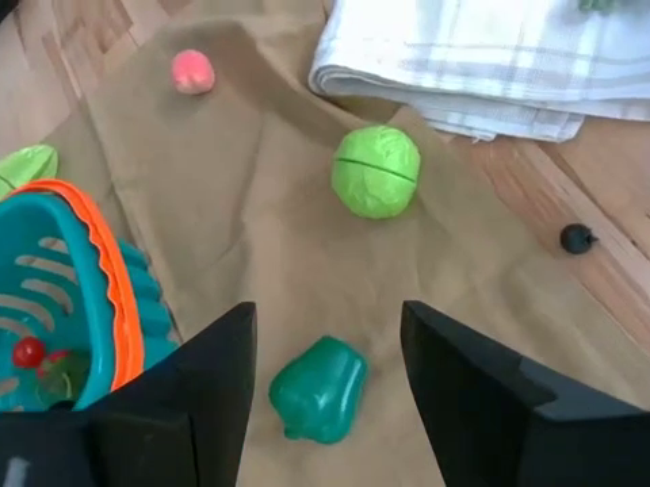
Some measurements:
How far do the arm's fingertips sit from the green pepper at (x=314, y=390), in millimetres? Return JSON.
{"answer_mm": 128}

